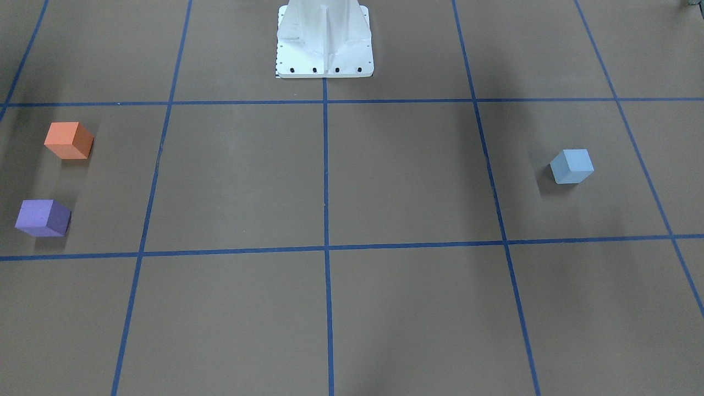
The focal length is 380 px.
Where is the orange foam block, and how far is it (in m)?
(66, 140), 0.842 m
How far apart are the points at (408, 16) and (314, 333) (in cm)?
93.3
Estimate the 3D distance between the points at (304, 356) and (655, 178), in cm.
95.3
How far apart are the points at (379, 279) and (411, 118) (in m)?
0.433
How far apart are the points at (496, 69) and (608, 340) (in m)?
0.731
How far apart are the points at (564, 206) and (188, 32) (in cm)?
109.7
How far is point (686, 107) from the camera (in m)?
1.059
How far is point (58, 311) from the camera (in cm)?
75.4
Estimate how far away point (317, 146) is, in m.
0.933
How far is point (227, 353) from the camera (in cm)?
73.6
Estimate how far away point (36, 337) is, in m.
0.732
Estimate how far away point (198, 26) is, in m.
1.082
